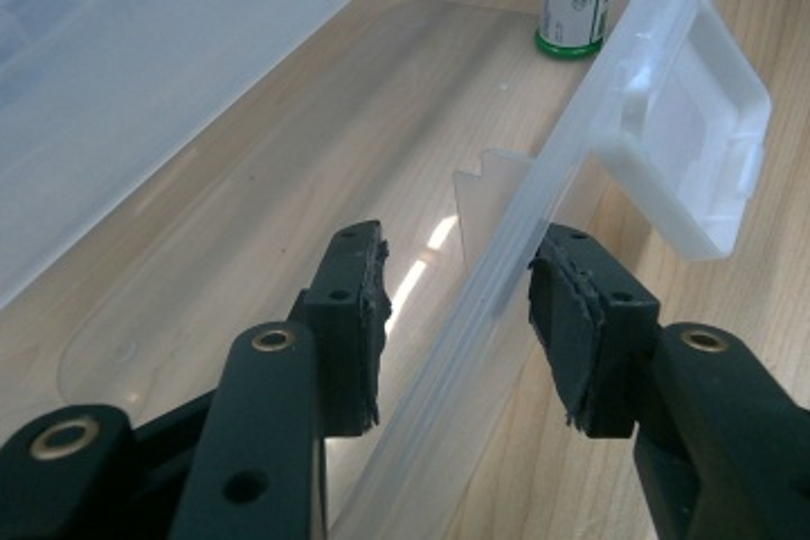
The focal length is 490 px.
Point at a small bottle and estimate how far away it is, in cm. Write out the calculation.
Location: (570, 34)
Endpoints: (538, 29), (604, 29)
Size in pixels = 604 − 538 = 66 px
True size ≈ 3.4 cm
Depth = focal length × true size ÷ size in pixels = 490 × 3.4 ÷ 66 = 25.2 cm
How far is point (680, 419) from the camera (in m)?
0.06
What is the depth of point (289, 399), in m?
0.06
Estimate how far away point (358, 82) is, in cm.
28.2
